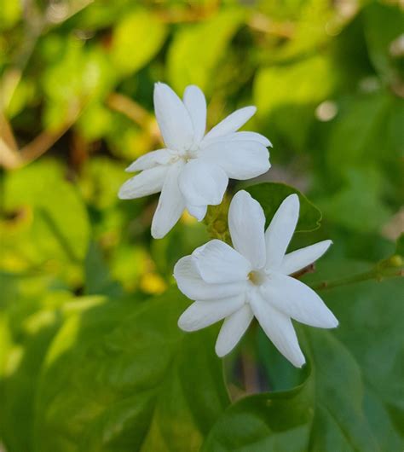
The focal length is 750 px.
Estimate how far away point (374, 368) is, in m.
0.193
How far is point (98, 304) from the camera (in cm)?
23.3
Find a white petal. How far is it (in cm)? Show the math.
Location: (247, 228)
Edge pixels: (239, 191), (256, 268)
Apparent size = sqrt((256 - 239)^2 + (268 - 191)^2) = 79 px
True size: about 1.7 cm
Distance from the camera = focal length * true size / apparent size = 750 * 1.7 / 79 = 16.1 cm
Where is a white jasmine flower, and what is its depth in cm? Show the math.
Location: (254, 281)
Edge pixels: (242, 190), (293, 364)
Apparent size = sqrt((293 - 242)^2 + (364 - 190)^2) = 181 px
True size: about 3.9 cm
Distance from the camera = focal length * true size / apparent size = 750 * 3.9 / 181 = 16.2 cm
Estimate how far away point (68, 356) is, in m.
0.219
